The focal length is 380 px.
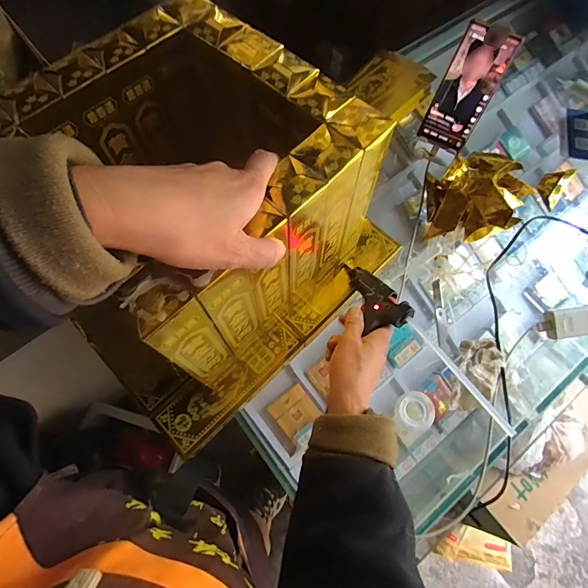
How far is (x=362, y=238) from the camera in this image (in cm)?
53.3

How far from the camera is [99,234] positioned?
182 millimetres

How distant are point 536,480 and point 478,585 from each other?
0.681 m

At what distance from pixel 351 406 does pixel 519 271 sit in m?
0.547

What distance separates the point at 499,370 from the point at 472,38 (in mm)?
447

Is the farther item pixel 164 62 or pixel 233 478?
pixel 233 478

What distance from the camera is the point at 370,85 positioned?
641 mm

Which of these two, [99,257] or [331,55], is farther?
[331,55]

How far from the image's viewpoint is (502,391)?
0.476 metres

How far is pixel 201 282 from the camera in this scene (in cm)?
25.1

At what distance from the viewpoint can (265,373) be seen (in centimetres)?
46.8

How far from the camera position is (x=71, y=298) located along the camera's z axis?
191 millimetres

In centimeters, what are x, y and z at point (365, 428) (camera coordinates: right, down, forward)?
(6.6, 12.3, 34.4)

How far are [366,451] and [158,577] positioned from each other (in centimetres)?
19.0

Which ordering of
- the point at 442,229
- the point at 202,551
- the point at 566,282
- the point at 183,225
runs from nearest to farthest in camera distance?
the point at 183,225 → the point at 202,551 → the point at 442,229 → the point at 566,282

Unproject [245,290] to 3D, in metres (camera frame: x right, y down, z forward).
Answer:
(-0.039, -0.003, 0.306)

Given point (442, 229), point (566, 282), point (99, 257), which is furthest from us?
point (566, 282)

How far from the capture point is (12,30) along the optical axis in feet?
1.869

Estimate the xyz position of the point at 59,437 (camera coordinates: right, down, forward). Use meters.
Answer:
(-0.653, 0.399, 1.048)

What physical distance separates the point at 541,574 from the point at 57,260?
1504 millimetres

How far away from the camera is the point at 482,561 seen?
2.596 feet

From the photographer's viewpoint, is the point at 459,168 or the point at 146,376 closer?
the point at 146,376

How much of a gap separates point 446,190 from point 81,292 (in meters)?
0.517
